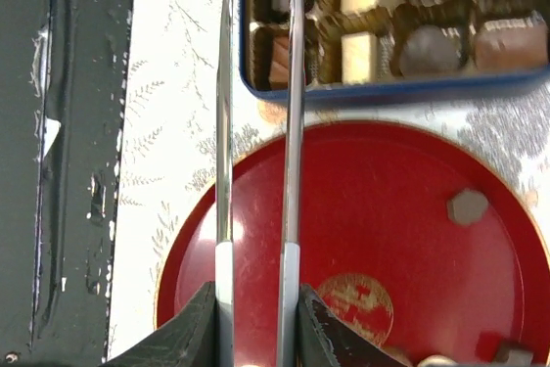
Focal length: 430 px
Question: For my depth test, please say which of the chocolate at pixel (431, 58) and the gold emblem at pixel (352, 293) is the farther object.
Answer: the gold emblem

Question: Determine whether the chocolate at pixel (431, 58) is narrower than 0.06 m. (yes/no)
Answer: yes

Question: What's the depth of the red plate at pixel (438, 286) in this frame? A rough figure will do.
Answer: 0.34 m

